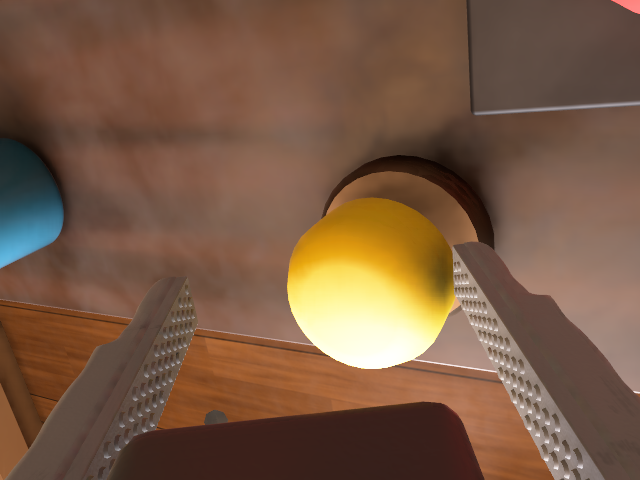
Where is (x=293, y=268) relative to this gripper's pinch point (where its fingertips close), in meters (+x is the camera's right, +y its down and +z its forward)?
(-0.009, -0.004, 0.010)

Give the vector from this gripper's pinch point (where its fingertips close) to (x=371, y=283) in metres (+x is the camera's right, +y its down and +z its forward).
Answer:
(0.015, -0.001, -0.005)

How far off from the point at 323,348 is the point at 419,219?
55 mm

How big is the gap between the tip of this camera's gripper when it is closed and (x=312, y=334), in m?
0.024

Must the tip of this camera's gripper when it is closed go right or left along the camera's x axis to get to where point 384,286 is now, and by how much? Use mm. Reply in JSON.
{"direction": "right", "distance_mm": 19}

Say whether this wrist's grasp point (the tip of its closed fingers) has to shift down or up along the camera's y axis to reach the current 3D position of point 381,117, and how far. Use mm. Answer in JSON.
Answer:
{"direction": "up", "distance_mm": 60}

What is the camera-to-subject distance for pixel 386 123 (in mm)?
205

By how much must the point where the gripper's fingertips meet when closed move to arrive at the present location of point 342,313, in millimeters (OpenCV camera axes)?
(7, 10, 4)

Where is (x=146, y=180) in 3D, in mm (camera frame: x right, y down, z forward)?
(-87, -30, 271)

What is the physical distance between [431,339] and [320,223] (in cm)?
5.2

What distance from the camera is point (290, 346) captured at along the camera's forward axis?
1.359 metres

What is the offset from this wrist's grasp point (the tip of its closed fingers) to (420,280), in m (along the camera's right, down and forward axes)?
(0.029, -0.002, -0.007)

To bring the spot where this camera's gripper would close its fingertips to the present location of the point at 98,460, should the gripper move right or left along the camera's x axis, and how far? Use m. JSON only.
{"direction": "left", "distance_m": 0.040}

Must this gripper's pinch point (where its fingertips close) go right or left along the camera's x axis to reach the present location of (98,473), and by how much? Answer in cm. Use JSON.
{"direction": "left", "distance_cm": 4.0}

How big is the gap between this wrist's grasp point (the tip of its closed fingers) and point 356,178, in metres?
0.055

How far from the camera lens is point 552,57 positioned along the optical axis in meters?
0.162

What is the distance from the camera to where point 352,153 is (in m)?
0.216

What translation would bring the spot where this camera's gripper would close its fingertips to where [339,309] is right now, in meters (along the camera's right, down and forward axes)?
(0.006, 0.008, 0.004)

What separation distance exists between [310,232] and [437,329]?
2.01 inches

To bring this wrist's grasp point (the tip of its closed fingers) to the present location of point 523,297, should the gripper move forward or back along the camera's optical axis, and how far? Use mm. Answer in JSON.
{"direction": "back", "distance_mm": 42}
